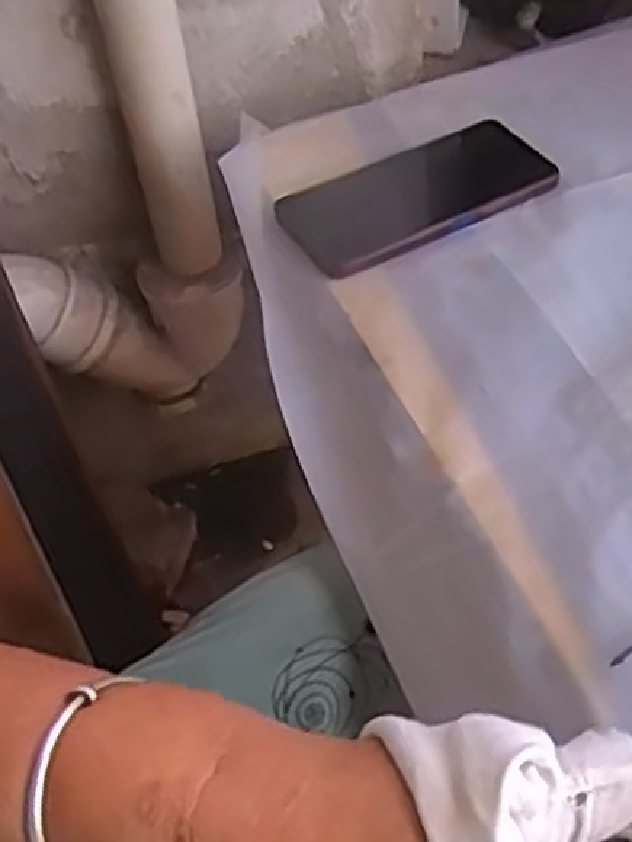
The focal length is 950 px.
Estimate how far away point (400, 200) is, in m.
0.58
